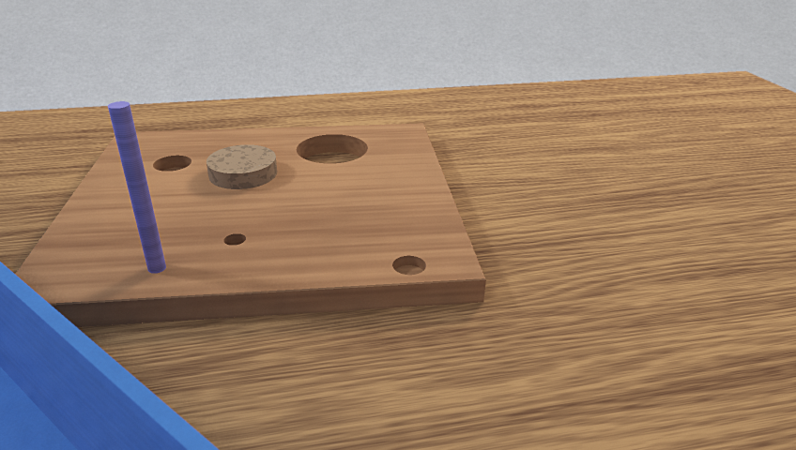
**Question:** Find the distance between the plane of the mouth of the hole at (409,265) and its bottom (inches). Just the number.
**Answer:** 0.2

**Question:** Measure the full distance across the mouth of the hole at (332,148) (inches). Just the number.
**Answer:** 1.6

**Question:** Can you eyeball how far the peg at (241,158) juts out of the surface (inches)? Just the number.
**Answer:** 0.3

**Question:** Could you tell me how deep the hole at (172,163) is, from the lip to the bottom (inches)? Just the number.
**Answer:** 0.3

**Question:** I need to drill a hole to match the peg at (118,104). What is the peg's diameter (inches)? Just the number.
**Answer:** 0.3

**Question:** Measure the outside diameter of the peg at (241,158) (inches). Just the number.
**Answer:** 1.4

